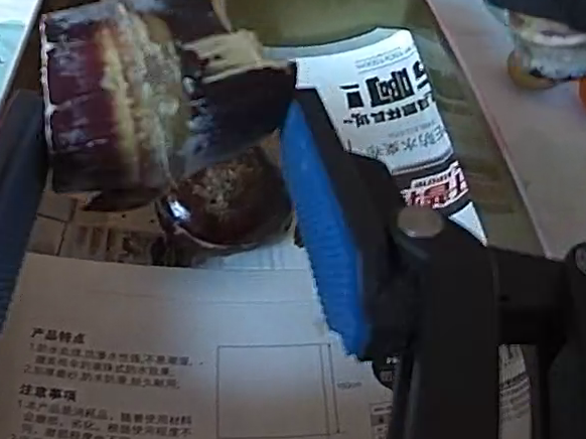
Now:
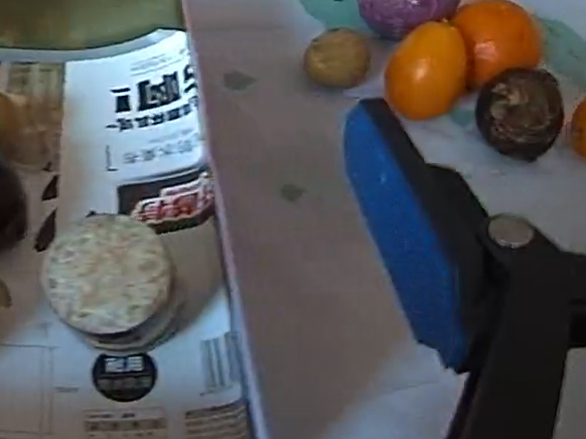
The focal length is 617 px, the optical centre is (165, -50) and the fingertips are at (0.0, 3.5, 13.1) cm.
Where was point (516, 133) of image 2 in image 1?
out of view
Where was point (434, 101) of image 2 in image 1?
out of view
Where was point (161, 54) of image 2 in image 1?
[386, 52]
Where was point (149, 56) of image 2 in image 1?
[374, 54]
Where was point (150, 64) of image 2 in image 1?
[376, 62]
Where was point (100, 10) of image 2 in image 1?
[324, 7]
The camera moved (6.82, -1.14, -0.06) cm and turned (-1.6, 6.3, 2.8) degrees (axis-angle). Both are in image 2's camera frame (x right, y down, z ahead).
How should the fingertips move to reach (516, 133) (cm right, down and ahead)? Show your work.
In image 1: out of view, so can't triangulate
Estimated depth ≈ 20.6 cm
Right of the camera ≈ 13.8 cm
Down from the camera ≈ 7.2 cm
Offset = (right, down, depth) - fingertips = (13.8, 7.2, 20.6) - (0.0, 3.5, 13.1) = (13.8, 3.7, 7.5) cm
Between the fingers? no
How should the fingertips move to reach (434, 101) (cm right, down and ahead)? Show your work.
In image 1: out of view, so can't triangulate
Estimated depth ≈ 22.6 cm
Right of the camera ≈ 10.8 cm
Down from the camera ≈ 6.1 cm
Offset = (right, down, depth) - fingertips = (10.8, 6.1, 22.6) - (0.0, 3.5, 13.1) = (10.8, 2.6, 9.5) cm
Between the fingers? no
